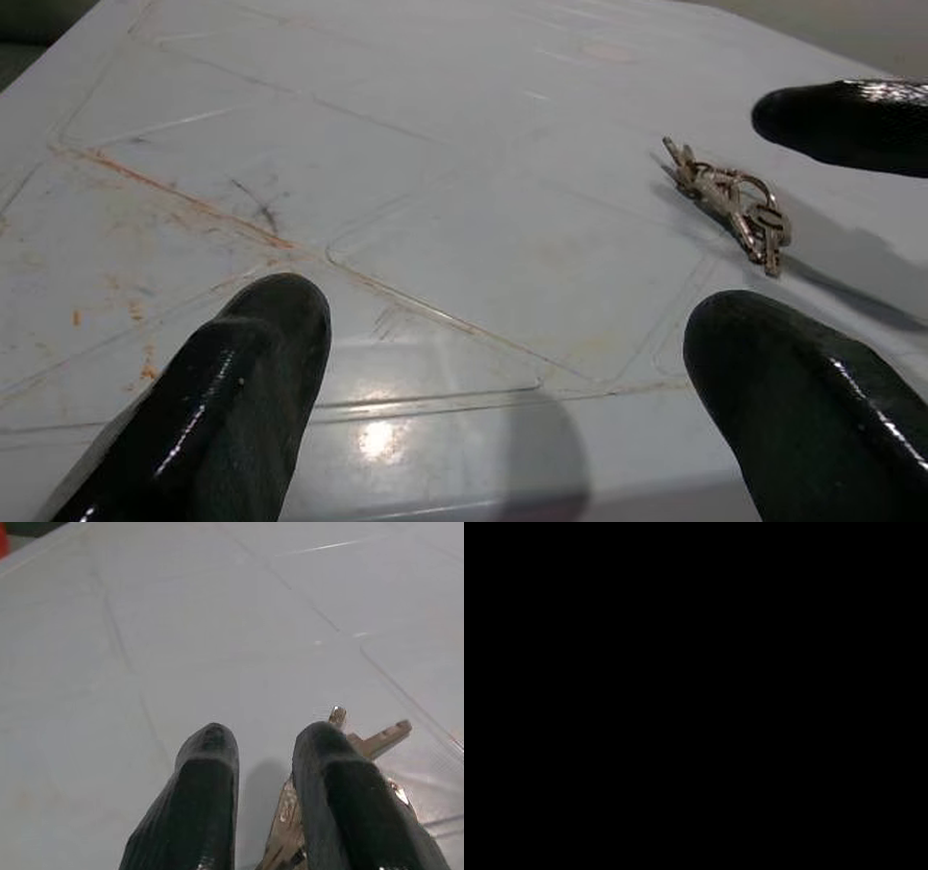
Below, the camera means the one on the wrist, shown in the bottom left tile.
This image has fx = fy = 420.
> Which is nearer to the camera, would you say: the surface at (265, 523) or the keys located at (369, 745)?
the keys located at (369, 745)
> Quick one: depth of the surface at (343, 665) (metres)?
around 0.199 metres
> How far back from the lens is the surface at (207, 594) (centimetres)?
around 26.9 centimetres
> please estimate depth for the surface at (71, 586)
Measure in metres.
around 0.300 metres
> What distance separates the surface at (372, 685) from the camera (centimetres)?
around 18.6 centimetres
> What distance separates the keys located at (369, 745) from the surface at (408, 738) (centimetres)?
around 1.6 centimetres
